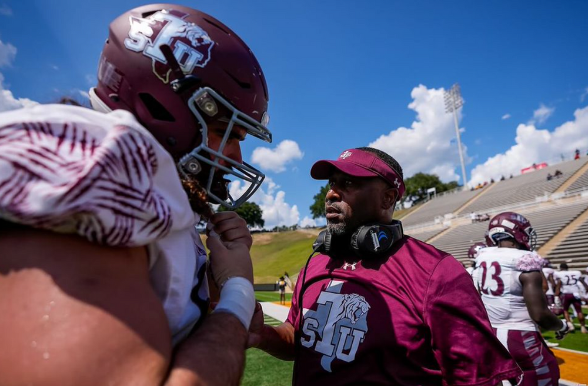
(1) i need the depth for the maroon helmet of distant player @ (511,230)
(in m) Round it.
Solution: 2.60 m or so.
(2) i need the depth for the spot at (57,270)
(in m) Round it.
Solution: 0.67 m or so.
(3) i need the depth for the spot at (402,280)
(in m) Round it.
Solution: 1.46 m or so.
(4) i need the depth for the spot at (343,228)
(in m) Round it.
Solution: 1.75 m or so.
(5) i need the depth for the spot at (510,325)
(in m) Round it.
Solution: 2.39 m or so.
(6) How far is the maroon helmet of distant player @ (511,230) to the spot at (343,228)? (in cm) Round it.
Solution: Estimated: 144 cm.
